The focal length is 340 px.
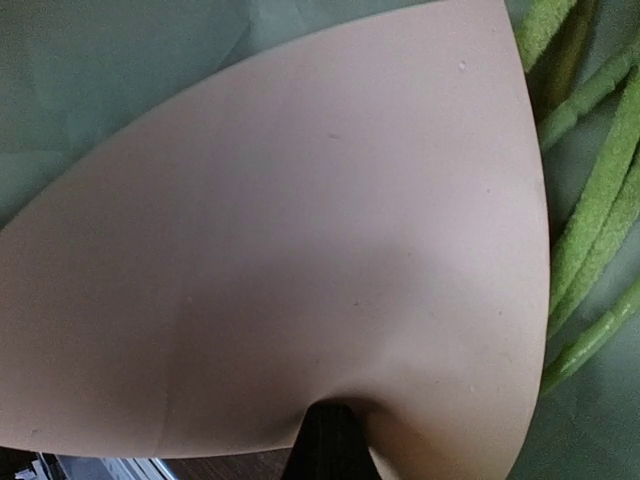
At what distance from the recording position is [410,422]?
7.7 centimetres

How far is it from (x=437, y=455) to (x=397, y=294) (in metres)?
0.046

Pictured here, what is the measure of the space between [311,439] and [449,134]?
0.079m

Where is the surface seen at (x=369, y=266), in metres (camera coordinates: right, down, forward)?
(0.011, 0.007, 0.082)

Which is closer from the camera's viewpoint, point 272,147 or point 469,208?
point 469,208

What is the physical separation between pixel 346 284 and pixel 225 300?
1.50 inches

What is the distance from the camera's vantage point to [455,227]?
0.072 meters

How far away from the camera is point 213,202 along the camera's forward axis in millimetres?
98

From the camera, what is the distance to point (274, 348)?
0.094 meters

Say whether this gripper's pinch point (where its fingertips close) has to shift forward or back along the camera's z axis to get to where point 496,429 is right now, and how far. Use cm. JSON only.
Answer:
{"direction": "back", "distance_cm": 2.4}

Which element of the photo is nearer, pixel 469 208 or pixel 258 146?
pixel 469 208

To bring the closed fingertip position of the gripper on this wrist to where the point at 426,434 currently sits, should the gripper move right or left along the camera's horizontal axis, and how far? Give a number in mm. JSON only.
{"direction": "right", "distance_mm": 25}

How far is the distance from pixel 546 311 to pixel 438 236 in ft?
0.101

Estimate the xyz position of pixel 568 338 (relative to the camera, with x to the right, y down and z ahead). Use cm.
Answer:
(5.5, 2.3, 6.1)

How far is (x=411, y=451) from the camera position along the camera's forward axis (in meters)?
0.076

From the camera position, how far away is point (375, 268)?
0.268ft

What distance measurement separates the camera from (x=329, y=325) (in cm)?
8.7

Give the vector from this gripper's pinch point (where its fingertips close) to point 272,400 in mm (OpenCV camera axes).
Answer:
(-18, -5, 2)

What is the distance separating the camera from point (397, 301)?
79 mm

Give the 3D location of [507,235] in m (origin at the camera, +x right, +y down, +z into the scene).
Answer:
(0.039, -0.001, 0.066)

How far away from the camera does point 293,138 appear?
0.090m

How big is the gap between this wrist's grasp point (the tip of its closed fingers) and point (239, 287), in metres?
0.048

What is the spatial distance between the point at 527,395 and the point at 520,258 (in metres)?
0.034

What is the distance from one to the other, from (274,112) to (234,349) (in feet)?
0.233
